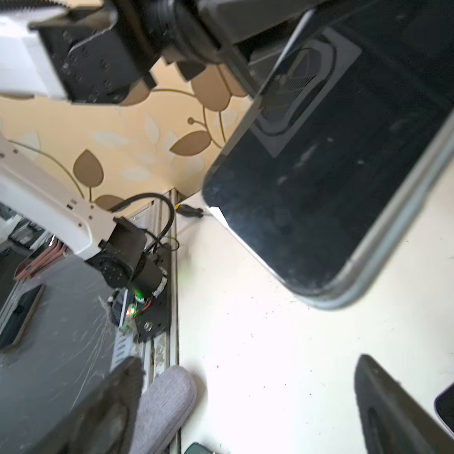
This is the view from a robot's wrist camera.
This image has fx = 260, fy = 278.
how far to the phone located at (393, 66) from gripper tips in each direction Right by 4.5 cm / up by 9.0 cm / forward by 2.8 cm
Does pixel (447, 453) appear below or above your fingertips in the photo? Below
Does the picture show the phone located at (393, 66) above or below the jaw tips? Above
